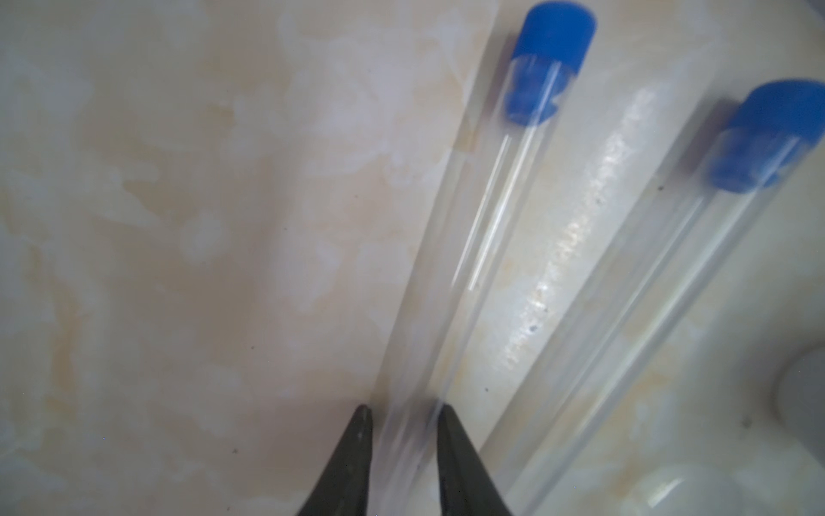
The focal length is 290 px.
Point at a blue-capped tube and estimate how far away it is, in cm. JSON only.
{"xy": [419, 339], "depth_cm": 9.1}
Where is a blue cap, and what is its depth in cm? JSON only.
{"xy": [560, 26], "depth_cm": 6.3}
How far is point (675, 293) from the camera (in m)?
0.084
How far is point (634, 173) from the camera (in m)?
0.077
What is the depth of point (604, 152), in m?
0.077
